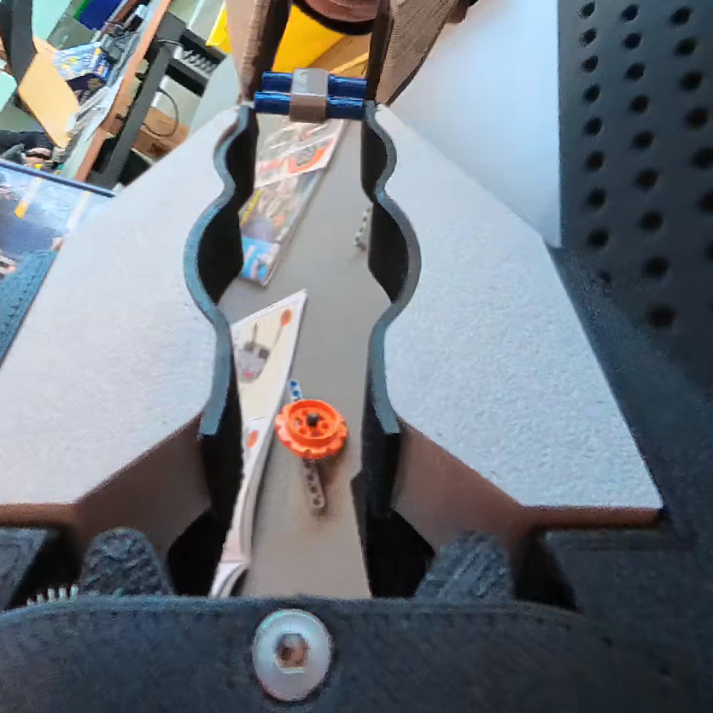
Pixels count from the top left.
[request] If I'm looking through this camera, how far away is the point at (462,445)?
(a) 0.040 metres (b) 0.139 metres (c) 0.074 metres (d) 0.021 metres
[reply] c
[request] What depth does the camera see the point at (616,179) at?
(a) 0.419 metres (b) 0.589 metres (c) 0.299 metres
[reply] c
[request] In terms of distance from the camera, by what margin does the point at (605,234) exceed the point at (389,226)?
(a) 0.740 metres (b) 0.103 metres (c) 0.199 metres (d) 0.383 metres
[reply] c
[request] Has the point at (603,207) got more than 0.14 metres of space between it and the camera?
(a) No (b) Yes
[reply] b
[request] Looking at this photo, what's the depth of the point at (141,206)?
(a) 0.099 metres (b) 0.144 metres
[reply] a
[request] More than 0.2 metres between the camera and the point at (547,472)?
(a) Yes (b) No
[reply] b
